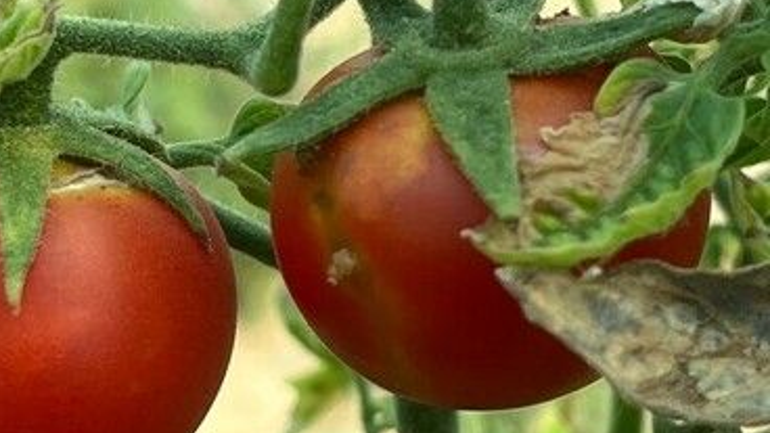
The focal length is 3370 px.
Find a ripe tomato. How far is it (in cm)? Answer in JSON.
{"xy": [423, 260], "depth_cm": 37.5}
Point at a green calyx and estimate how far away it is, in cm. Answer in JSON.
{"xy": [469, 65], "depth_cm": 38.0}
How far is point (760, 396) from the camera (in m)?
0.358
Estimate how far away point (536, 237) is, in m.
0.360
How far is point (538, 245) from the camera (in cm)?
35.9
